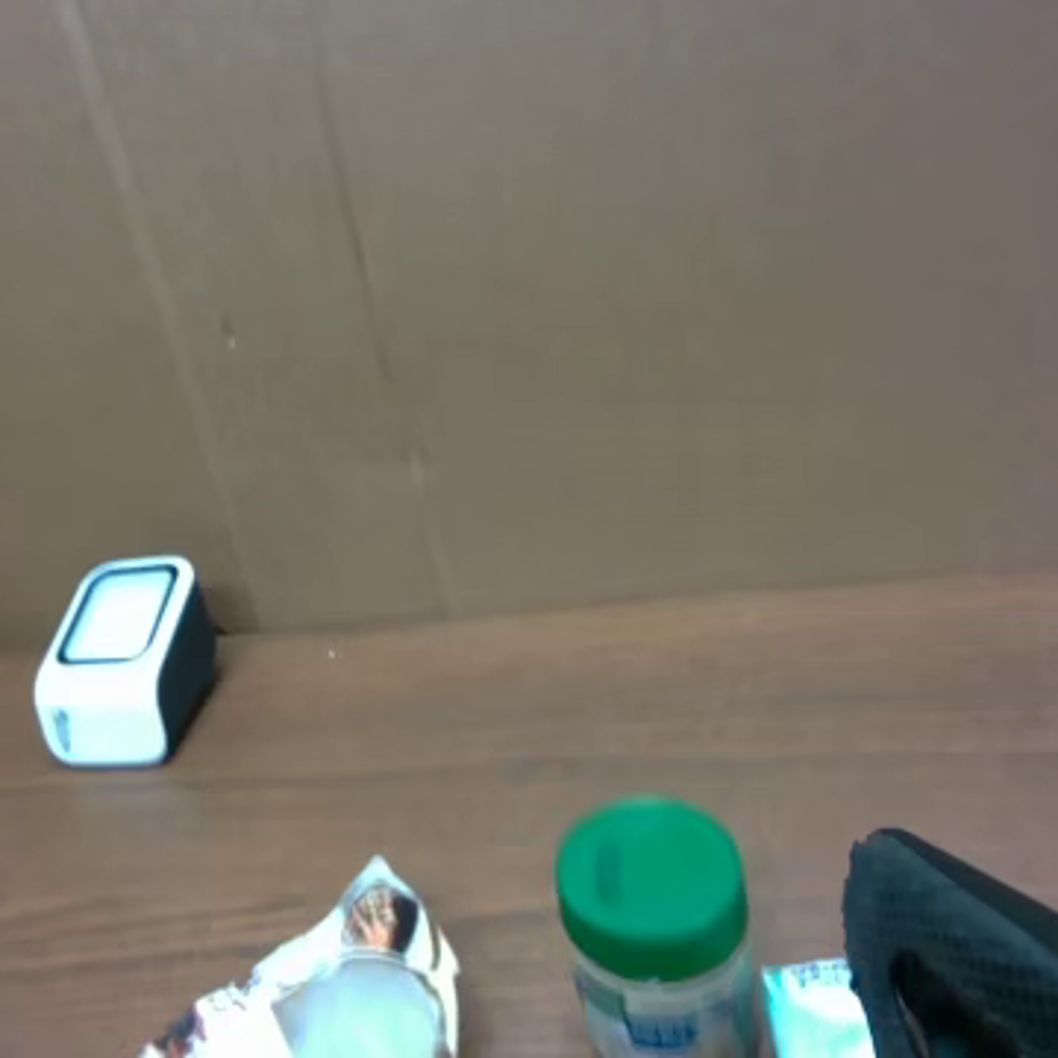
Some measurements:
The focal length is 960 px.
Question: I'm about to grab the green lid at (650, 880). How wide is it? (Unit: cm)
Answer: ~6.2 centimeters

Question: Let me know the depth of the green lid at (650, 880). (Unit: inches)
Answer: ~13.0 inches

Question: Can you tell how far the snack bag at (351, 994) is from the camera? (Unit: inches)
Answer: ~14.2 inches

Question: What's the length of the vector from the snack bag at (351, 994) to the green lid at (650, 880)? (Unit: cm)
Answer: ~12.3 centimeters

